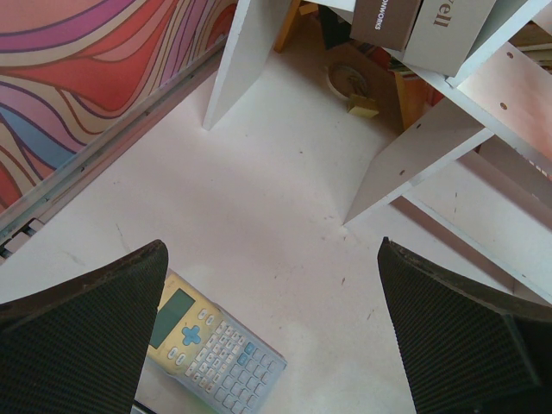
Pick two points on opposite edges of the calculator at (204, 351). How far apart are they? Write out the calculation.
Real span ≈ 7.8 cm
Edge pixels: (181, 382), (231, 317)
Span in pixels = √((231 − 181)² + (382 − 317)²) = 82 px
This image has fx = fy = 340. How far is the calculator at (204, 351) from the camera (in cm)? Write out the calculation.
Distance = focal length × real span / span in pixels = 340 × 7.8 / 82 = 32.3 cm
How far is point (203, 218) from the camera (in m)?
0.420
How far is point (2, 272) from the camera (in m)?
0.322
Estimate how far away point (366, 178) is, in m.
0.534
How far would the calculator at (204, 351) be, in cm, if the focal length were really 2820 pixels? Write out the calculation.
Distance = focal length × real span / span in pixels = 2820 × 7.8 / 82 = 268.2 cm
